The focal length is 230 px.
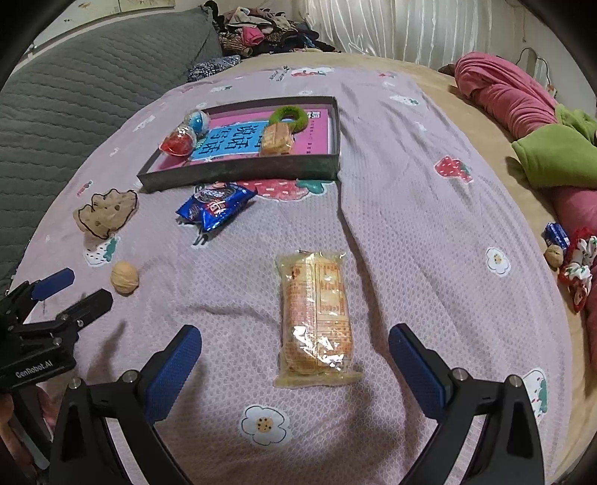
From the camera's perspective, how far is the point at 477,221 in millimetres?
192

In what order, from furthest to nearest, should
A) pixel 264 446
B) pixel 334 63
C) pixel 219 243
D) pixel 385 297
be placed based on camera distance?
pixel 334 63, pixel 219 243, pixel 385 297, pixel 264 446

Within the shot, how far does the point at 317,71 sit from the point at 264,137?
1.586 ft

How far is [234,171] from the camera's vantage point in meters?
0.27

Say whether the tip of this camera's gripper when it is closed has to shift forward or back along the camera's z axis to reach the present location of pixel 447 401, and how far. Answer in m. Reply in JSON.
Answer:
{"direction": "back", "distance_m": 0.074}

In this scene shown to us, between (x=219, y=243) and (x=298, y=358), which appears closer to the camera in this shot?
(x=298, y=358)

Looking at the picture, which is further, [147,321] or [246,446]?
[147,321]

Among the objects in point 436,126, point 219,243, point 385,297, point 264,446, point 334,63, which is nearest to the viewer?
point 264,446

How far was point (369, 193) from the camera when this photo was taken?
238 millimetres

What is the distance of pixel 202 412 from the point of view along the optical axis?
0.14m

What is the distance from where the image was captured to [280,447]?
119mm

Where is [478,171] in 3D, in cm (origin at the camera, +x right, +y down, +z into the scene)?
(26.4, -13.0, 24.9)

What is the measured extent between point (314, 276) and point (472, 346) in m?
0.14

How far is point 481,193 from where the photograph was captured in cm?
21.7

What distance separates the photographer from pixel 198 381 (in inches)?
5.94

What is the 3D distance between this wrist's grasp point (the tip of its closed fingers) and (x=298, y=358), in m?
0.03

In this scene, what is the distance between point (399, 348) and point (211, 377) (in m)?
0.14

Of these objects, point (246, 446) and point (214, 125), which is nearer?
point (246, 446)

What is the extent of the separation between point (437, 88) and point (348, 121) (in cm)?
59.4

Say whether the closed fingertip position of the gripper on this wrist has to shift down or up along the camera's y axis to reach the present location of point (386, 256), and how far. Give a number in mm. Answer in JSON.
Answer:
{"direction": "up", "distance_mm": 38}

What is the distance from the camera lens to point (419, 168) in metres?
0.25

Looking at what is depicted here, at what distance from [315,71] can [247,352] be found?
0.75m

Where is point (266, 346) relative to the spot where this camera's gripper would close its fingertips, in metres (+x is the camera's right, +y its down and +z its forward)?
(-0.027, 0.029, 0.034)

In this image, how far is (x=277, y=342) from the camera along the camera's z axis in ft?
0.54

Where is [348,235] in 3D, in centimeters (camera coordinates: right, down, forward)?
(4.4, -2.1, 21.3)

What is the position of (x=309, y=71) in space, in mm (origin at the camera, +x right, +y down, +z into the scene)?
(24, -578, 539)

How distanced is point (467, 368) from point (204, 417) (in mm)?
201
